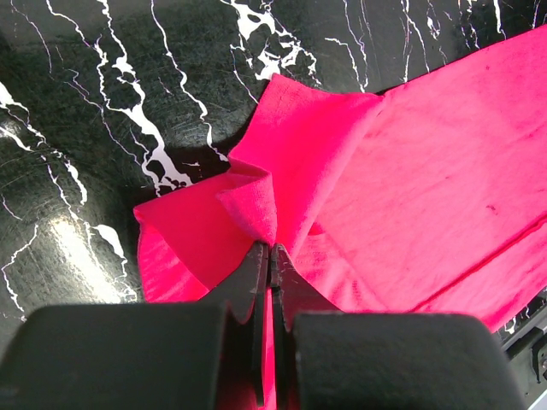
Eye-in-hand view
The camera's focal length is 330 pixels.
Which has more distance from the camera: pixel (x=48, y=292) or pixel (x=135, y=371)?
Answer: The farther one is pixel (x=48, y=292).
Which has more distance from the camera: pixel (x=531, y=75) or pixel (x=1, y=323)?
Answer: The farther one is pixel (x=531, y=75).
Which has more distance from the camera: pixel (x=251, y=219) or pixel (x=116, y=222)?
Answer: The farther one is pixel (x=116, y=222).
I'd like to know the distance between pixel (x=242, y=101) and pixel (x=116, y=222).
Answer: ~0.119 meters
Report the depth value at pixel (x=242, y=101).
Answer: Close to 0.236 meters.
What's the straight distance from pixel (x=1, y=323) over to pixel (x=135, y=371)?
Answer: Somewhere around 0.234 meters.
